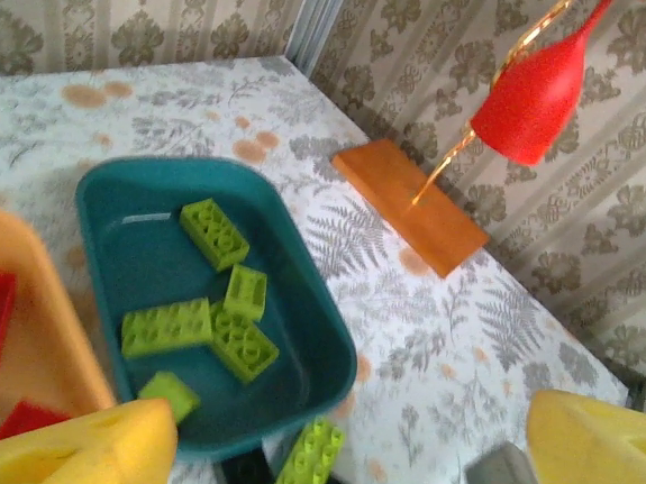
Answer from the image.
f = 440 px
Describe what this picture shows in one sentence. Yellow gripper fingers reach over a table with a leafy patterned cover, where green toy bricks lie in a teal tray beside an orange tray holding red pieces, with a red lamp standing on an orange-brown base near a patterned wall.
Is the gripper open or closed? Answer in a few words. It is open.
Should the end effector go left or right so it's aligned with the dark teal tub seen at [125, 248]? left
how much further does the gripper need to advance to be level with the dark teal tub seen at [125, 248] 0.267 metres
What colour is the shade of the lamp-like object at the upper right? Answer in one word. Red
